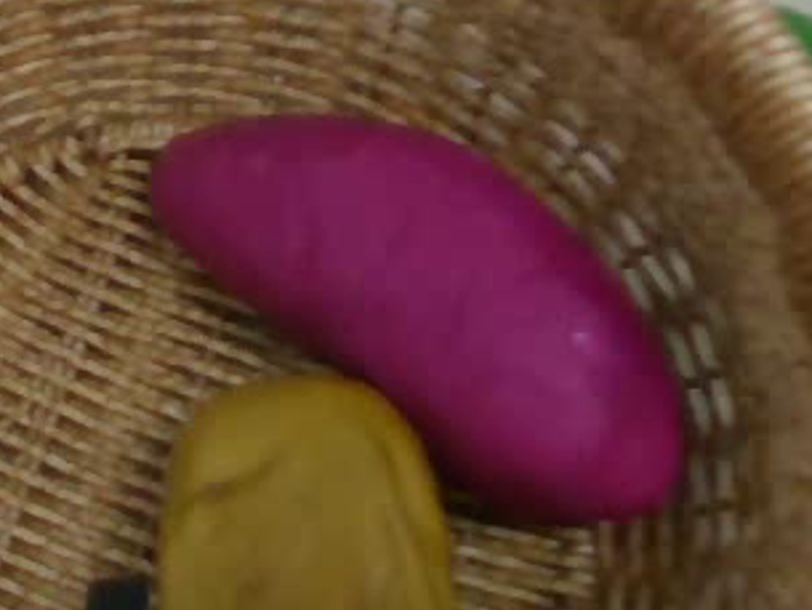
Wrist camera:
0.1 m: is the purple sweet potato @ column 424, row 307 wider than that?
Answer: no
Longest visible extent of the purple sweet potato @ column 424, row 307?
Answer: around 0.104 m
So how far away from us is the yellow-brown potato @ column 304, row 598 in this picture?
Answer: around 0.244 m
